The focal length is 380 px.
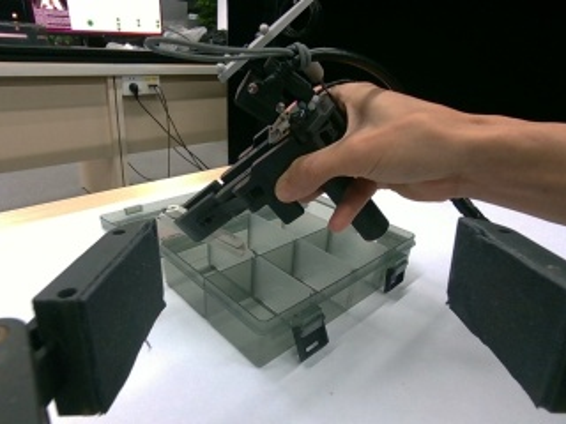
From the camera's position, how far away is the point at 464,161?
200 millimetres

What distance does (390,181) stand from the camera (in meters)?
0.219

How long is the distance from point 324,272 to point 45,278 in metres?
0.238

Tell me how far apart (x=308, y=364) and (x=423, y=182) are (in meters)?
0.141

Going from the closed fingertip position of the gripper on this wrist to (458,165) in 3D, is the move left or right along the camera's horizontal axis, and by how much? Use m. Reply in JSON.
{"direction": "right", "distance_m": 0.084}

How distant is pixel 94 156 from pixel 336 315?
1.099 m

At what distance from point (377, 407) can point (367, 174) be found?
14.2 cm

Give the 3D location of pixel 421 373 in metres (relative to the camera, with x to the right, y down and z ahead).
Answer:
(0.094, 0.109, 0.260)

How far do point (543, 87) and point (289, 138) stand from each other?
0.675 meters

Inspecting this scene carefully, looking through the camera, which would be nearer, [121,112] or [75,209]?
[75,209]

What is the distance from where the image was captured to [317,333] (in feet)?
0.861

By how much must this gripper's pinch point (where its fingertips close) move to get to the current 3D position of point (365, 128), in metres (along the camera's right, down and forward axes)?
(0.038, -0.054, 0.105)

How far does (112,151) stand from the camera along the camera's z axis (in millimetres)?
1186

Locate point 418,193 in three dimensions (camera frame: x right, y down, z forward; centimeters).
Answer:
(8.3, -1.1, 23.6)

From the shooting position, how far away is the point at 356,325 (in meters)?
0.299

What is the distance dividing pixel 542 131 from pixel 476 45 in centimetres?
66.8

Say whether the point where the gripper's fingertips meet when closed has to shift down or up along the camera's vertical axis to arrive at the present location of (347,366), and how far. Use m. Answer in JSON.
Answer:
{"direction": "down", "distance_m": 0.099}

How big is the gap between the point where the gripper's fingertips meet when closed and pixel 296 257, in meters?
0.225

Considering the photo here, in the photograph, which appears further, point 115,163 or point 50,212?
point 115,163

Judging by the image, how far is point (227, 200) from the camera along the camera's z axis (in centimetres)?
25.6

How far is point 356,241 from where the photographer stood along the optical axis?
0.349 metres

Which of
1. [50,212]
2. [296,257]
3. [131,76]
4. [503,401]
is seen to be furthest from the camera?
[131,76]

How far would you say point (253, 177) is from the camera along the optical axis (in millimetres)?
236

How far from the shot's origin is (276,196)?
239 millimetres

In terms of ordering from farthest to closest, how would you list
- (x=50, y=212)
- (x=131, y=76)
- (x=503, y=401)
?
(x=131, y=76) → (x=50, y=212) → (x=503, y=401)

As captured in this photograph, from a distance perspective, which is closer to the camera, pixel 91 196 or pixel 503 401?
pixel 503 401

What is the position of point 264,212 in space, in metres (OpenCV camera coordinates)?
(-0.019, 0.001, 0.388)
